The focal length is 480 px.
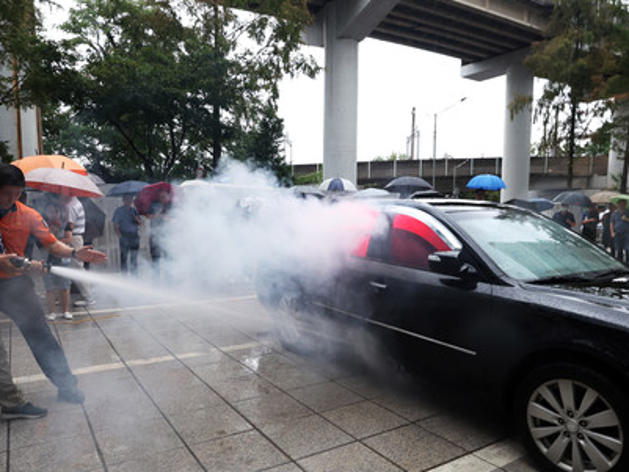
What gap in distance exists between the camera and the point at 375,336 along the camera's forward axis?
384 centimetres

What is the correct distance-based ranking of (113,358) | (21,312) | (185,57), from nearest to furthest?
(21,312), (113,358), (185,57)

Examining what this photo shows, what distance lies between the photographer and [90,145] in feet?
94.0

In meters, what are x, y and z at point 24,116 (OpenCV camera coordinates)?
(-9.79, -3.99, 16.95)

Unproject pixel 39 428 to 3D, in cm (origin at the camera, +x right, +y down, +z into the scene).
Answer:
(-191, 135, 336)

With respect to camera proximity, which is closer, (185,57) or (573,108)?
(185,57)

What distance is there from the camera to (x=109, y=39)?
20.2 meters

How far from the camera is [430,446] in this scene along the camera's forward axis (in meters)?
3.03

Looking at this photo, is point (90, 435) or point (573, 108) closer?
point (90, 435)

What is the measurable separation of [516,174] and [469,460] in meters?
28.3

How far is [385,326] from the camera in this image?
373cm

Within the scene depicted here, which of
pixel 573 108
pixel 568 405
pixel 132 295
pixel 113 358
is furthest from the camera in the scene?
pixel 573 108

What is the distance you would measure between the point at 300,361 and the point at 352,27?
65.1 ft

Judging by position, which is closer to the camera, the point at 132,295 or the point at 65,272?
the point at 65,272

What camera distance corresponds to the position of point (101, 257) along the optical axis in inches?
154

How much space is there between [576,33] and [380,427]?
18654 millimetres

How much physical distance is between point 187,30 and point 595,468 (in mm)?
14303

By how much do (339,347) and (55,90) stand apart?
11.4 metres

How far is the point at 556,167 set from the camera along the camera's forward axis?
37.6 meters

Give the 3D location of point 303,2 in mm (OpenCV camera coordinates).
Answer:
(-299, -6851, 14713)

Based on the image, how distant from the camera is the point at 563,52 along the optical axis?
1754 centimetres

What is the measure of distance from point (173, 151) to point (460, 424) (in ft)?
51.1

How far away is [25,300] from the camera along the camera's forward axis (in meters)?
3.63
